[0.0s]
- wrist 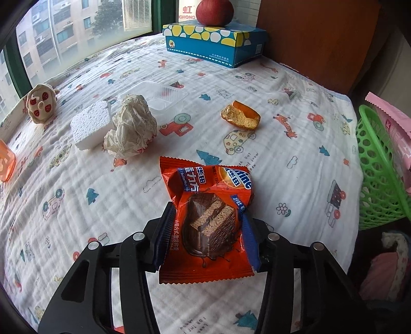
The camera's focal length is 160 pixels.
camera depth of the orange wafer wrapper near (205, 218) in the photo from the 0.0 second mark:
10 cm
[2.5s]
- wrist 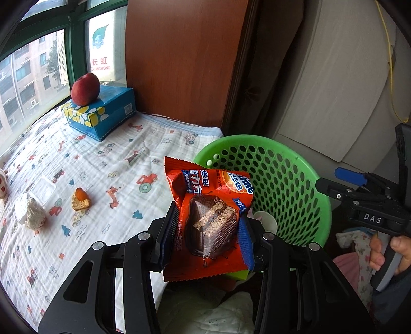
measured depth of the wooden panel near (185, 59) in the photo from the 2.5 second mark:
30 cm
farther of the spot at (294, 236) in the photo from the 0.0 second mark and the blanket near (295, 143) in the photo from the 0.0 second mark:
the blanket near (295, 143) in the photo from the 0.0 second mark
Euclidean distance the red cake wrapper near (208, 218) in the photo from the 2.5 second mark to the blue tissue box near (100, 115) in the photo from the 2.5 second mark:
35 cm
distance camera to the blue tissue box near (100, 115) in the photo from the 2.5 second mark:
30 cm
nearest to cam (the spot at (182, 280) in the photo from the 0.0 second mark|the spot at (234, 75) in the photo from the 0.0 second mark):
the spot at (182, 280) in the photo from the 0.0 second mark
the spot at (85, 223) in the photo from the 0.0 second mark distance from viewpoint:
11 cm
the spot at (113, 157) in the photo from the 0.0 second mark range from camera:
16 cm
